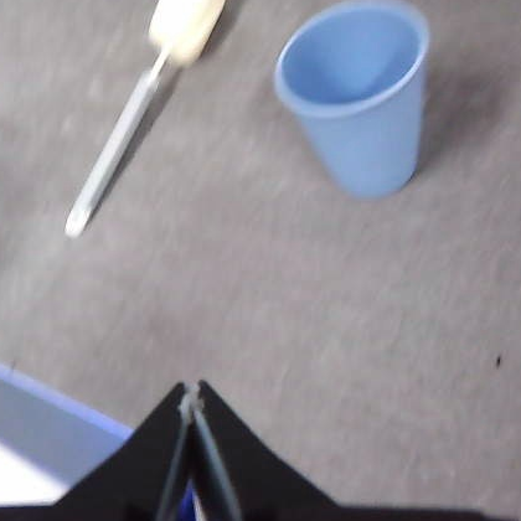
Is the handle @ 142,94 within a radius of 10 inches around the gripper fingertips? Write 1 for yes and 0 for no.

0

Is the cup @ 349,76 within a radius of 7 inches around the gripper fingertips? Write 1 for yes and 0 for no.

0

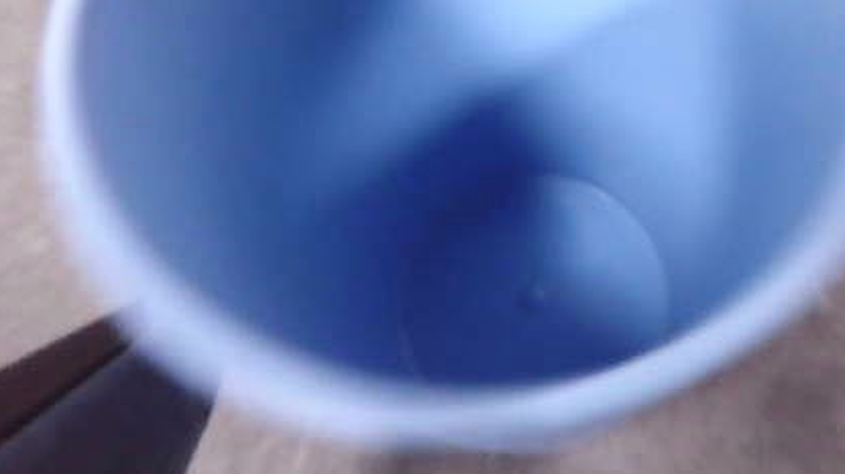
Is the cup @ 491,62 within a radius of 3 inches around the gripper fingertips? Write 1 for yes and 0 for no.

1

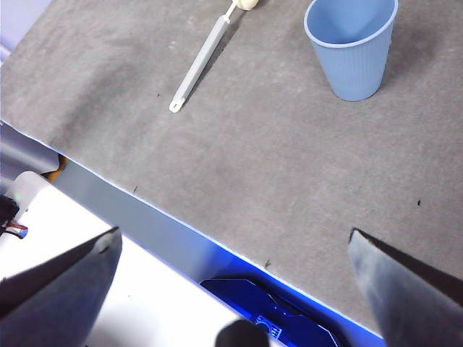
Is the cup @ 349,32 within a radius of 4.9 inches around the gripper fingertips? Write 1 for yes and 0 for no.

0

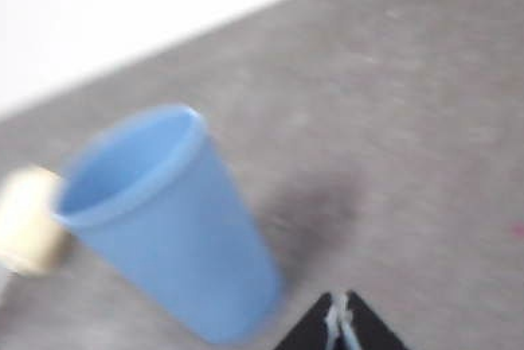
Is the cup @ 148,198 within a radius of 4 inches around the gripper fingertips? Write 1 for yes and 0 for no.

0

